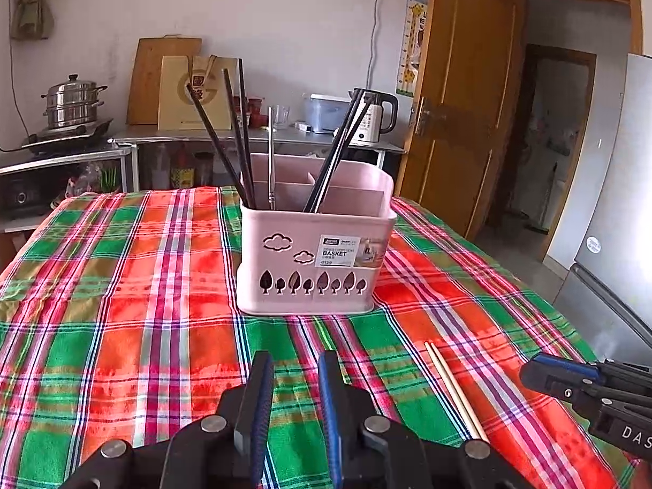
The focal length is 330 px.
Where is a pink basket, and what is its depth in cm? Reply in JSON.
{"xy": [303, 261], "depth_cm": 30.8}
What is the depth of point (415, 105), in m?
1.248
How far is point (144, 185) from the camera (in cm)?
129.4
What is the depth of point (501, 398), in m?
0.254
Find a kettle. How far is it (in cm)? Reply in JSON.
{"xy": [369, 131], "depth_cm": 123.3}
